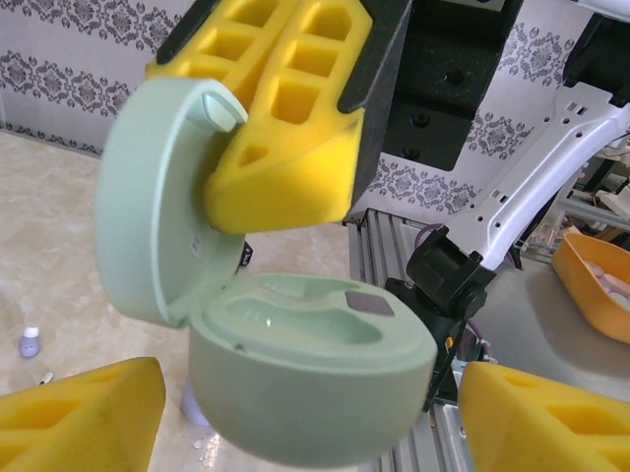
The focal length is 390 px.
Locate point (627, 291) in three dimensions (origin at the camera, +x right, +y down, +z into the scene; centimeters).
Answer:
(59.6, 9.8, 71.5)

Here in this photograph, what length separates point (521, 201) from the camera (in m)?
0.38

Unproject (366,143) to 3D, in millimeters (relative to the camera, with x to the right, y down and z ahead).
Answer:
(14, -23, 91)

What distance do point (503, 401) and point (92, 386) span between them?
0.08 meters

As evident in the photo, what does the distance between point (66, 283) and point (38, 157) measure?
29.7 cm

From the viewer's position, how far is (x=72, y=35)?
628 mm

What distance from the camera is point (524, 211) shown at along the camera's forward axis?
38.6cm

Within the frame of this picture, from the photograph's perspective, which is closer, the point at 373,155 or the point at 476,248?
the point at 373,155

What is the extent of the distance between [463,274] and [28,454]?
1.324ft

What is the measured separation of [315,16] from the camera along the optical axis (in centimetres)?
9.3

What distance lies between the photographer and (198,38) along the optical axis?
9.4 cm

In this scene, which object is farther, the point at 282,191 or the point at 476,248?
the point at 476,248

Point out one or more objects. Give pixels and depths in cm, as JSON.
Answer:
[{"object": "worktop", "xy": [59, 247], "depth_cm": 46.6}, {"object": "lavender earbud", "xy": [30, 342], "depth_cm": 34.6}]

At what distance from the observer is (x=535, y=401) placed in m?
0.07

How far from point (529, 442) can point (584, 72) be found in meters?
0.42

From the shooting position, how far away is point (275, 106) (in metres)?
0.09

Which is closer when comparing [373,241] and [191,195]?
[191,195]

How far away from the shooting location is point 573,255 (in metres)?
0.70
